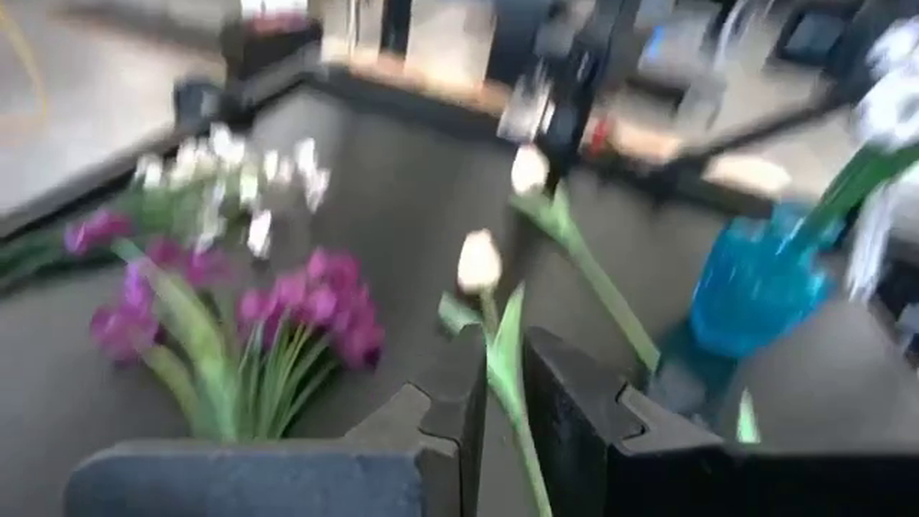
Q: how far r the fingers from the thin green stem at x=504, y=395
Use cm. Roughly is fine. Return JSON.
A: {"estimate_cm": 22}
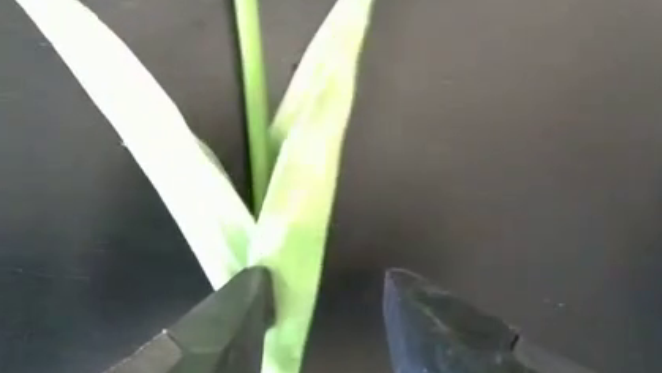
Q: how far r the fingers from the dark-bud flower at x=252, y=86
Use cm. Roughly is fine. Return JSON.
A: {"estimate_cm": 5}
